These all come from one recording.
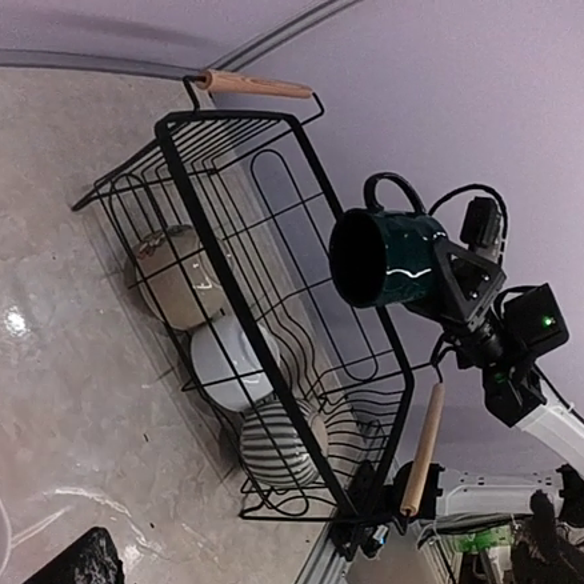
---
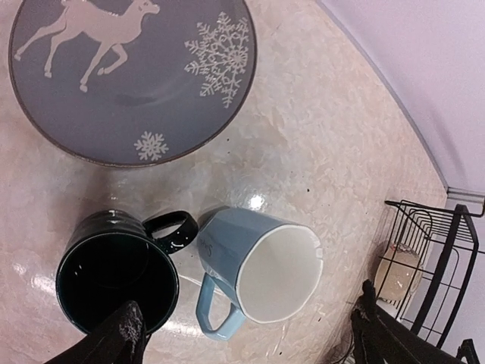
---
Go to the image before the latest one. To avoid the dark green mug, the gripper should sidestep left.
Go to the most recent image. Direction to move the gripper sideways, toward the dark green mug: left.
